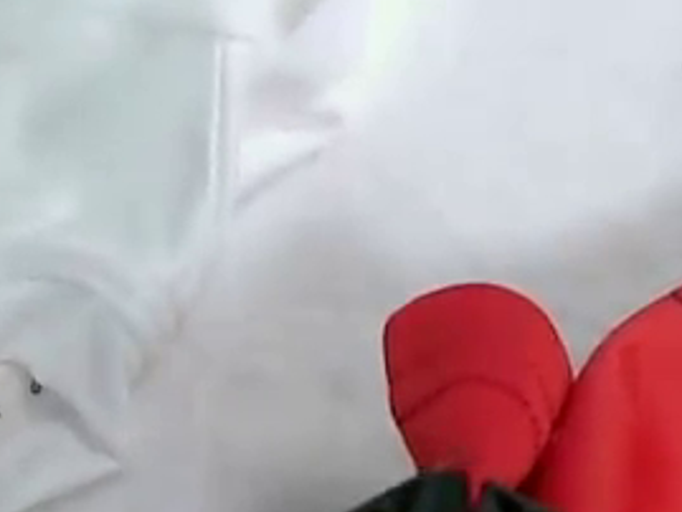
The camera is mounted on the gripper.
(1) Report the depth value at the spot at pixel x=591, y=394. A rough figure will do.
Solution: 162 millimeters
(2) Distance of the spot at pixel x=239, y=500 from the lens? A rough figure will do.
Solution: 204 millimeters
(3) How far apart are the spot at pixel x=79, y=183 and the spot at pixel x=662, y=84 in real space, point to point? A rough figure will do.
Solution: 102 millimeters
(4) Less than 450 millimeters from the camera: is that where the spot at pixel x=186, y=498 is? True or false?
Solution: true
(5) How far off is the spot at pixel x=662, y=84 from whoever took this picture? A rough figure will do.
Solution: 199 millimeters
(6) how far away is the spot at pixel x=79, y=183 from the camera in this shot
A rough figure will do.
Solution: 207 millimeters
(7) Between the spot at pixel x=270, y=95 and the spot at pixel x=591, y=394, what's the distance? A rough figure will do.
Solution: 78 millimeters
